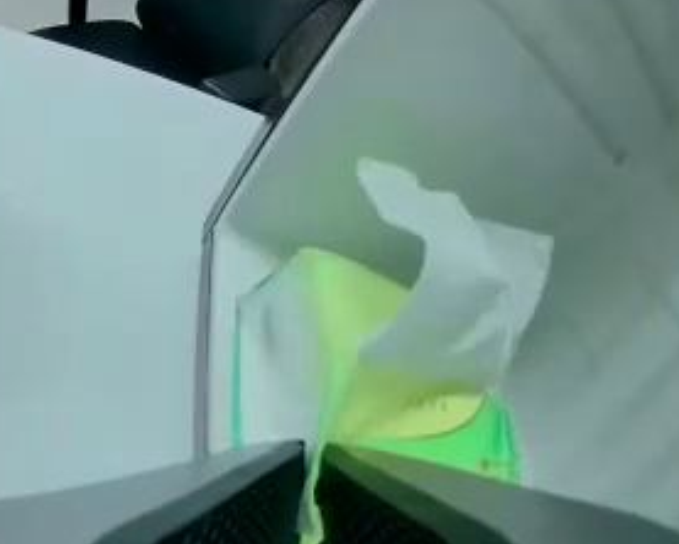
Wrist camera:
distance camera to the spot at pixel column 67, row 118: 232 mm.
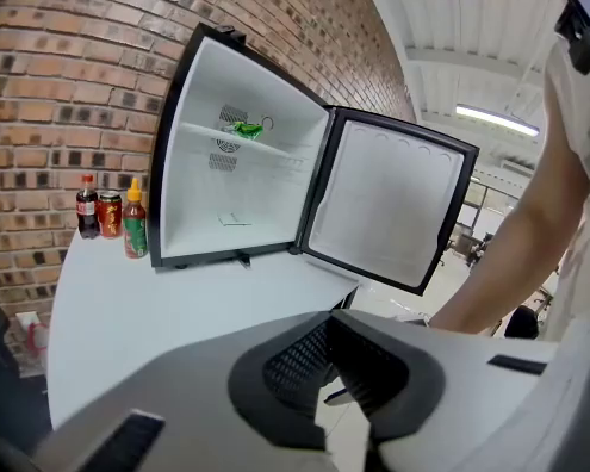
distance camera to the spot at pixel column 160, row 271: 357 mm.
